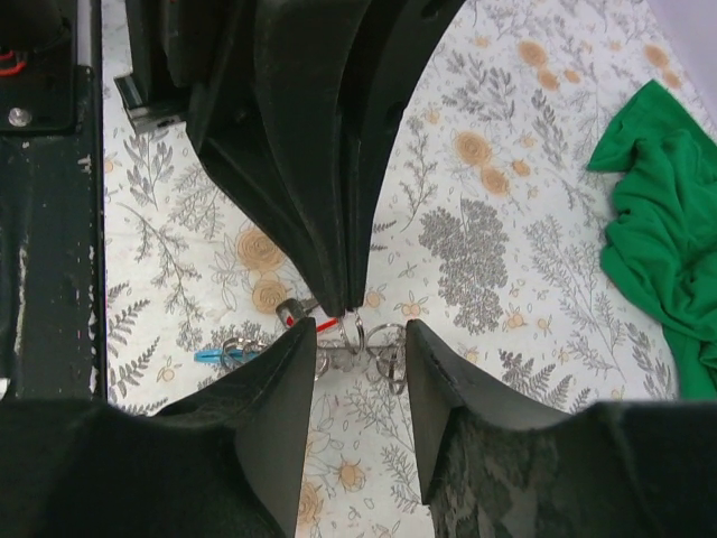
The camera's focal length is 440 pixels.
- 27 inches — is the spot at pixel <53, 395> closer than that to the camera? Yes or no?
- Yes.
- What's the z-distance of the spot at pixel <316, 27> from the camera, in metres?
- About 0.080 metres.
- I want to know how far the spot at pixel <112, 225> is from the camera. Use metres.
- About 0.327 metres.
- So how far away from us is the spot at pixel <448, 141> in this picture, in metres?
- About 0.436 metres.
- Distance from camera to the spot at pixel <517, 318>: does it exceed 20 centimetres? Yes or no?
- Yes.
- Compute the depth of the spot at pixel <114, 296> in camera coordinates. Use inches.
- About 12.2 inches.
